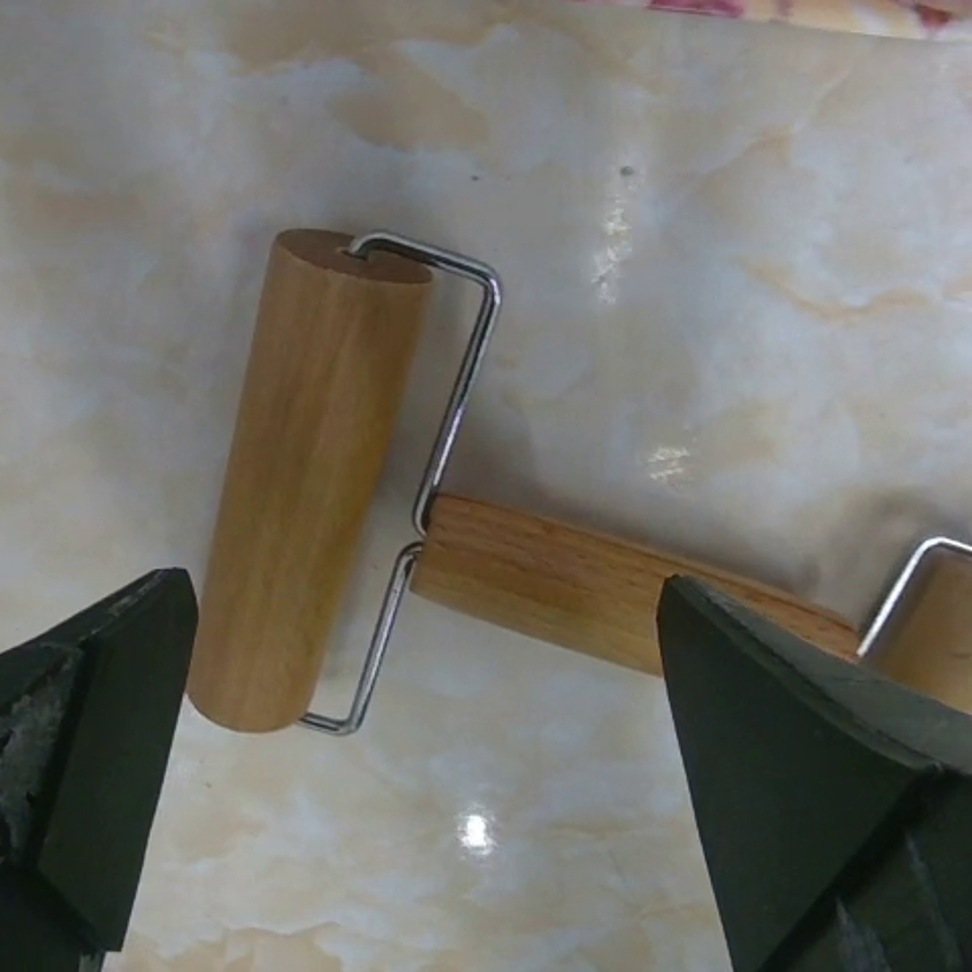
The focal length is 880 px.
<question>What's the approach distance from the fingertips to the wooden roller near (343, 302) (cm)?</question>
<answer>4</answer>
